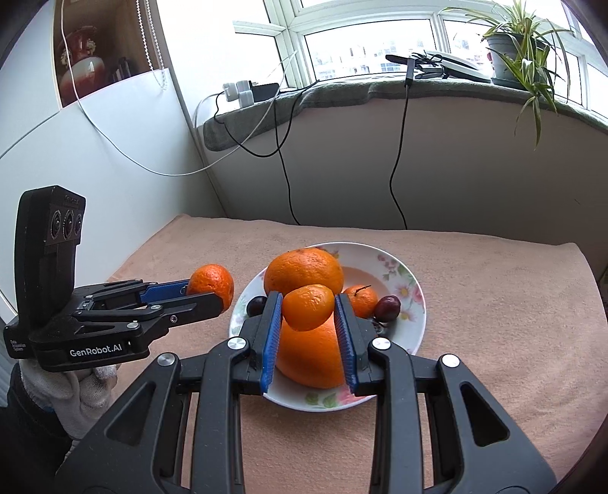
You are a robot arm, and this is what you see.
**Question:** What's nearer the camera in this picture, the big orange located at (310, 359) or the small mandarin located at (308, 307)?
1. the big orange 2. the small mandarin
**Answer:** 2

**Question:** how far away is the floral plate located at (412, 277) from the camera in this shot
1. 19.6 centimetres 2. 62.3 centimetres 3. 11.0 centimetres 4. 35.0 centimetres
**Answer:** 1

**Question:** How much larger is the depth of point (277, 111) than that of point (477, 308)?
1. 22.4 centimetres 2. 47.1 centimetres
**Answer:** 1

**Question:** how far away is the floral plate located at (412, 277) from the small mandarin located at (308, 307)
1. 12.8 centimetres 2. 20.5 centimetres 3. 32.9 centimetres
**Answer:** 1

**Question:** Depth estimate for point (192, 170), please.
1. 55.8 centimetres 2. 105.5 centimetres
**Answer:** 1

